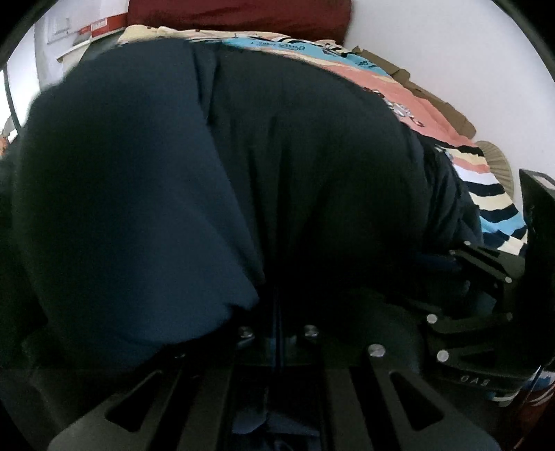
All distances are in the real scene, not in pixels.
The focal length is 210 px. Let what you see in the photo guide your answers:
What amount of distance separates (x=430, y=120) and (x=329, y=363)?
863 mm

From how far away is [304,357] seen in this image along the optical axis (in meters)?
0.07

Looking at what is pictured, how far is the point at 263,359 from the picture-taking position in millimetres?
66

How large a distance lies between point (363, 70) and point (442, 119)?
1.394 ft

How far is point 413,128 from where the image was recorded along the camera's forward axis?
43.1 centimetres

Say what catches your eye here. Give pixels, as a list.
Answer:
- jacket [277, 166]

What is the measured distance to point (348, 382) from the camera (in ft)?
0.16

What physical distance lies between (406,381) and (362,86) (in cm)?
78.7

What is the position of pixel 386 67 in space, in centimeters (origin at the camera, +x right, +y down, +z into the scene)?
(62.5, -92.9, 79.4)

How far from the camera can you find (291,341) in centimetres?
7.4

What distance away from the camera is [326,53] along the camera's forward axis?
0.75 meters

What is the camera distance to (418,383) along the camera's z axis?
0.144ft

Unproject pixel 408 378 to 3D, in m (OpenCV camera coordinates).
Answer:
(0.044, 0.047, 0.047)

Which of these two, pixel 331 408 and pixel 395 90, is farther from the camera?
pixel 395 90

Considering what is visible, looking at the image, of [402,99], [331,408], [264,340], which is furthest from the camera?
[402,99]

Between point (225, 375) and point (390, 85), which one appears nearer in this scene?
point (225, 375)

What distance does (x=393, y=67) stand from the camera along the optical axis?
76.1 cm
